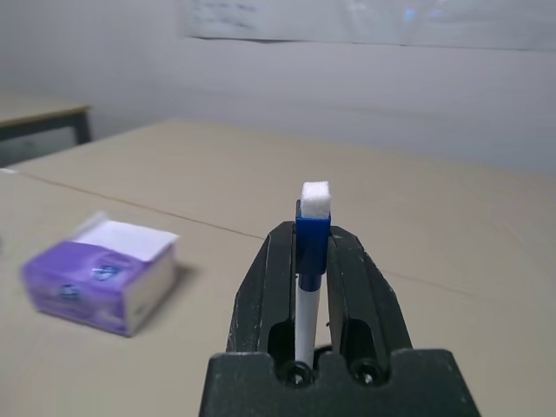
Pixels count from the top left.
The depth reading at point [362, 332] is 78 millimeters.
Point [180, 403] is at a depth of 286 millimeters.
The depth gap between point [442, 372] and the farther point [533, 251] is 473 millimeters.
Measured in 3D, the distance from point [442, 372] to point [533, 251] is 605 millimeters.
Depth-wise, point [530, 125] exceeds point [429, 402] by 1101 millimeters.
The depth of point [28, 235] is 505 millimeters.
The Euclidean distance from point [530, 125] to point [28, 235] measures 1434 millimeters.
